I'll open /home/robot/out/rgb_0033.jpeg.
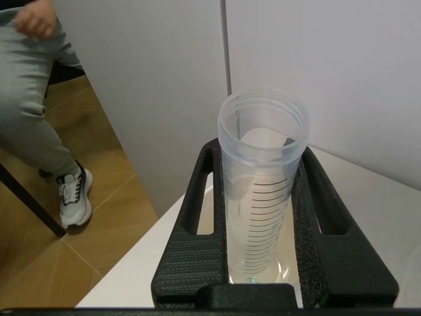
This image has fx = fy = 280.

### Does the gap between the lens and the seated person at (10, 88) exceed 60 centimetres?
yes

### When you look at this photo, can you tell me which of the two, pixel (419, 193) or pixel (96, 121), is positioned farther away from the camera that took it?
pixel (96, 121)

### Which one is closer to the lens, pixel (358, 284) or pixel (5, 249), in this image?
pixel (358, 284)

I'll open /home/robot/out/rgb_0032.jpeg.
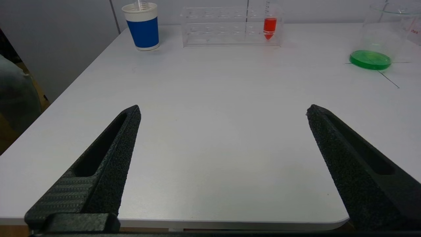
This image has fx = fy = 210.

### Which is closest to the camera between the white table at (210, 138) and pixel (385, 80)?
the white table at (210, 138)

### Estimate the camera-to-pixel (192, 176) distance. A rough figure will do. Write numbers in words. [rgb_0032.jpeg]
twenty-five centimetres

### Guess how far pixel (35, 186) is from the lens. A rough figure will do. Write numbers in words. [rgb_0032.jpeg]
twenty-five centimetres

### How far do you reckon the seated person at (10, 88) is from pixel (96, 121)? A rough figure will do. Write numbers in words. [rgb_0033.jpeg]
seventy-five centimetres

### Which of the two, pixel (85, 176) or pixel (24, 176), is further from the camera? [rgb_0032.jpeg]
pixel (24, 176)

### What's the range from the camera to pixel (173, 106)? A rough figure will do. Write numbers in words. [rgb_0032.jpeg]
thirty-five centimetres

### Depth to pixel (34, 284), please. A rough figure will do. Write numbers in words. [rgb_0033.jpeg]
one hundred five centimetres

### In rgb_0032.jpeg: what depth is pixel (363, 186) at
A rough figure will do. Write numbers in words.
eight centimetres

